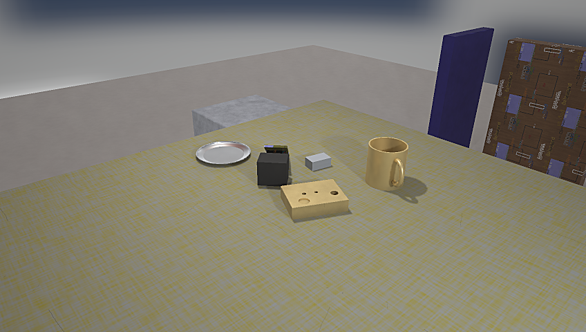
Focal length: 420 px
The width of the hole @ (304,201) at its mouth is 2 cm.
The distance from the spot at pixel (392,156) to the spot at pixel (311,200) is 20 cm.
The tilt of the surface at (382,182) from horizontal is 90°.
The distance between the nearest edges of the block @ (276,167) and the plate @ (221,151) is 8 cm.
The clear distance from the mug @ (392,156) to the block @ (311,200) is 9 cm.
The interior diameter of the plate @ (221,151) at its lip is 13 cm.
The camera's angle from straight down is 63°.
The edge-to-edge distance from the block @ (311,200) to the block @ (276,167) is 4 cm.
